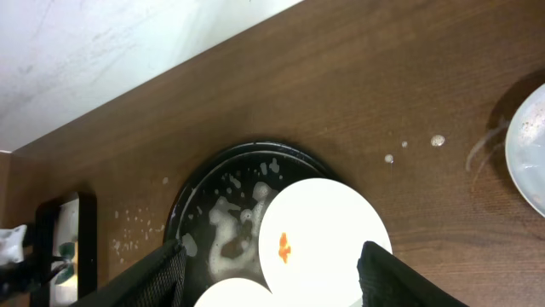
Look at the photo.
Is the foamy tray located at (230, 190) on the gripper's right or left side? left
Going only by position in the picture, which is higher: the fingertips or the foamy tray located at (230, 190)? the foamy tray located at (230, 190)
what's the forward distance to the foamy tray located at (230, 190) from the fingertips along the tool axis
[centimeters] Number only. 32.8
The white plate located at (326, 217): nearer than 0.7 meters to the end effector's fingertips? yes
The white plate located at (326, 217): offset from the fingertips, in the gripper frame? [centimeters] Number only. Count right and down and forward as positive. [7.7, 17.0, 24.1]
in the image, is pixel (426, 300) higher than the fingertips no
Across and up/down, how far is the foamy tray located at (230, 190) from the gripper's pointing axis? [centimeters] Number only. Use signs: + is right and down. [-7.0, 18.2]
